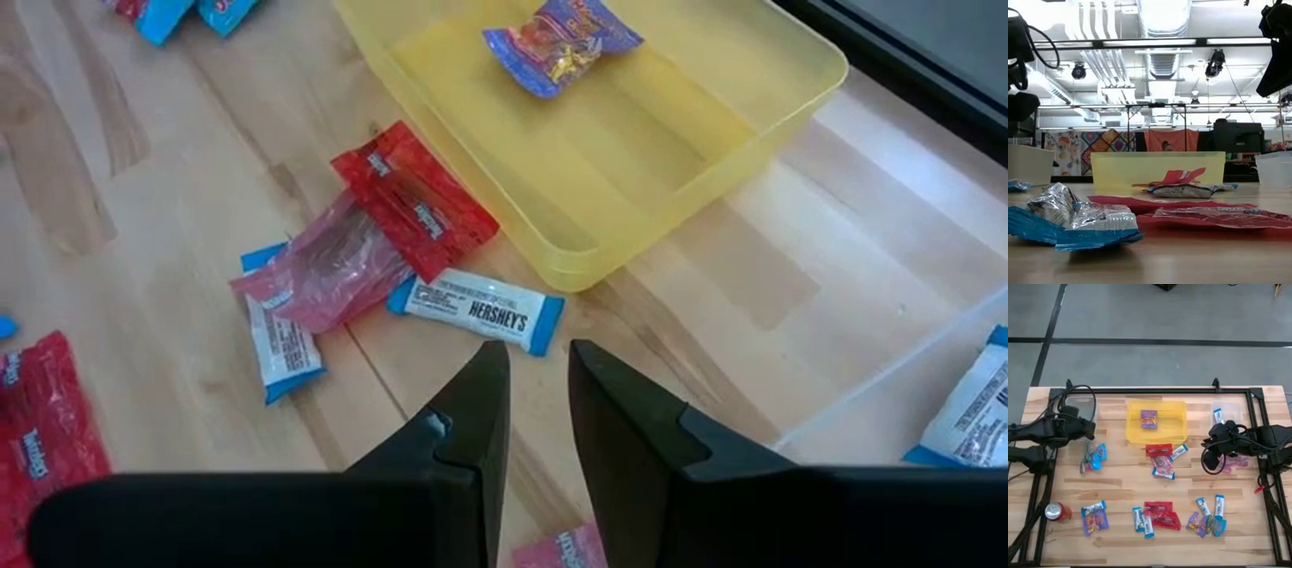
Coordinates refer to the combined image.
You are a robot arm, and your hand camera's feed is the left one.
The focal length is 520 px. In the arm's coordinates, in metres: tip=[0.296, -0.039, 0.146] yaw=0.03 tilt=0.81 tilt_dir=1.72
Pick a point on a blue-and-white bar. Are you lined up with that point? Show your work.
Blue-and-white bar: at (968, 412)
Going straight down, the gripper lands at: (564, 456)
Gap right in the image ~ 0.180 m
Gap up in the image ~ 0.015 m
Image right, in the arm's axes = (cos(yaw), sin(yaw)) = (cos(0.03), sin(0.03)) = (1.000, 0.030)
Image up, in the arm's axes = (-sin(yaw), cos(yaw)) = (-0.030, 1.000)
Move = gap right * image right + gap up * image up = 0.180 * (1.000, 0.030) + 0.015 * (-0.030, 1.000) = (0.180, 0.020) m
Target = tip + move = (0.296, -0.039) + (0.180, 0.020) = (0.476, -0.019) m
Length of the move = sqrt(0.180**2 + 0.020**2) = 0.181 m
Lined up (within 0.02 m)? 0.181 >= 0.02, so no
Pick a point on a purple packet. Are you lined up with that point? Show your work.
Purple packet: at (563, 39)
Going straight down, the gripper lands at: (564, 456)
Gap right in the image ~ 0.012 m
Gap up in the image ~ 0.261 m
Image right, in the arm's axes = (cos(yaw), sin(yaw)) = (cos(0.03), sin(0.03)) = (1.000, 0.030)
Image up, in the arm's axes = (-sin(yaw), cos(yaw)) = (-0.030, 1.000)
Move = gap right * image right + gap up * image up = 0.012 * (1.000, 0.030) + 0.261 * (-0.030, 1.000) = (0.004, 0.261) m
Target = tip + move = (0.296, -0.039) + (0.004, 0.261) = (0.300, 0.222) m
Length of the move = sqrt(0.004**2 + 0.261**2) = 0.261 m
Lined up (within 0.02 m)? 0.261 >= 0.02, so no
